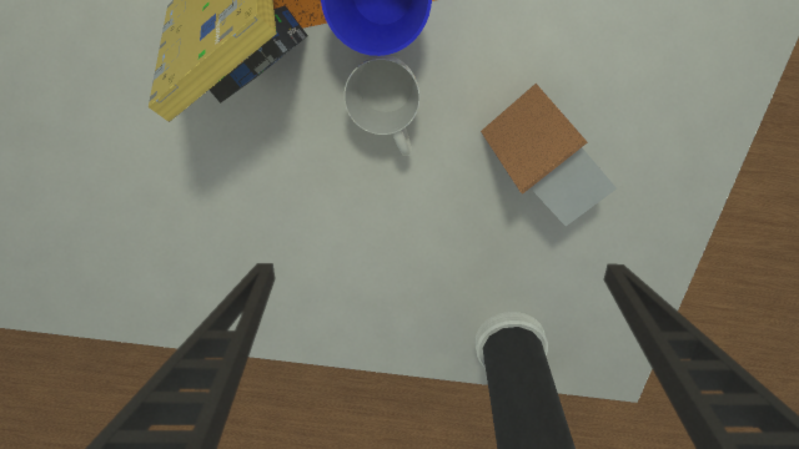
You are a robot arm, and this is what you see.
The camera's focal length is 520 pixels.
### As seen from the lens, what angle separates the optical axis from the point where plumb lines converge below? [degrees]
27

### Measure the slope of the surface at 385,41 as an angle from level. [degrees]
80

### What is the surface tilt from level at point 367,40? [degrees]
81

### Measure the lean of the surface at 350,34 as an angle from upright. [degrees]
10

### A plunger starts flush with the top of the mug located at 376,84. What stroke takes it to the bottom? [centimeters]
5.5

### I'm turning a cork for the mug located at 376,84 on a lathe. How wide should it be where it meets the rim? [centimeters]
6.8

